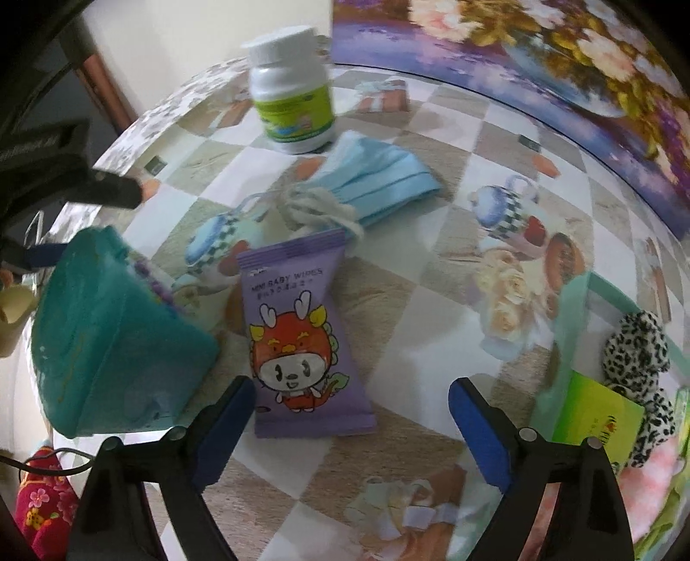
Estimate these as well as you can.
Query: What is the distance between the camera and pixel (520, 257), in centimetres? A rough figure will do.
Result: 14
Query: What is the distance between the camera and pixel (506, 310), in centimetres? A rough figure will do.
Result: 13
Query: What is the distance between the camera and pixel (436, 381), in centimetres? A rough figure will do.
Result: 13
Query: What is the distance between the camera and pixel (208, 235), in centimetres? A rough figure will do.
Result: 17
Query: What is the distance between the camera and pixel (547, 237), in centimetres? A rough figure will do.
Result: 15
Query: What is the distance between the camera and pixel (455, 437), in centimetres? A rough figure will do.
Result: 11
